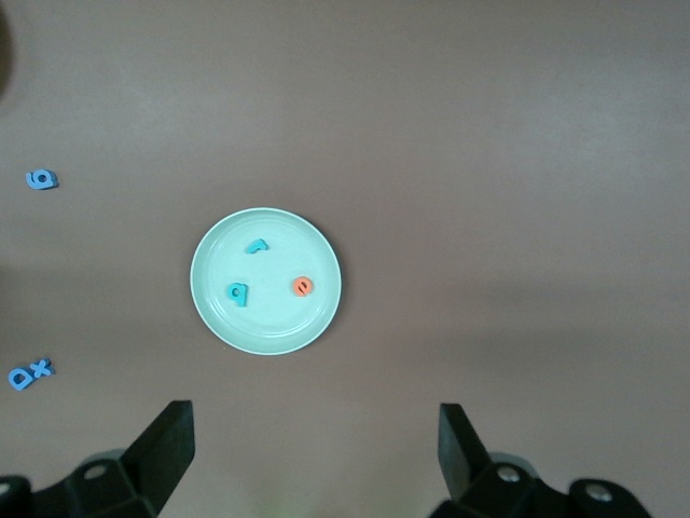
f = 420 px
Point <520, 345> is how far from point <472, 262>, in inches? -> 5.6 inches
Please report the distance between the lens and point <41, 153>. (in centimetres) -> Close to 54.3 centimetres.
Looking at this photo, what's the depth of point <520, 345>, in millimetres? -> Looks like 590 millimetres.
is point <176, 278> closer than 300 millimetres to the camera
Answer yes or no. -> no
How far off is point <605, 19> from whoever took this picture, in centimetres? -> I'd estimate 50.9 centimetres.
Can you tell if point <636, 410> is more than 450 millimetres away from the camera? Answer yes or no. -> yes
